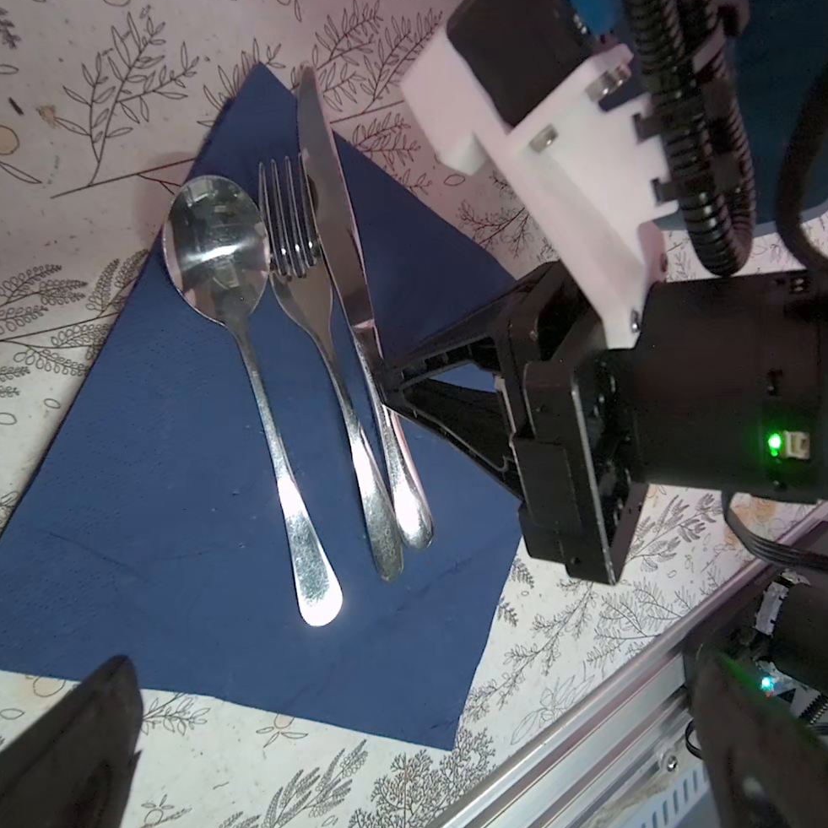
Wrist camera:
Let me know if the knife at pixel x=336, y=208 or the spoon at pixel x=218, y=252 is nearer to the fingertips.
(A) the spoon (B) the knife
A
Measure the gap from the fingertips to the fork at pixel x=311, y=297.
(A) 6in (B) 3in (C) 2in (D) 12in
A
Along the gripper's pointing direction, would the dark blue paper napkin at pixel x=160, y=489 lie beyond a 5in advance?
(A) No (B) Yes
A
I need to line up with the dark blue paper napkin at pixel x=160, y=489. How far sideways?
(A) 3in to the left (B) 3in to the right
A
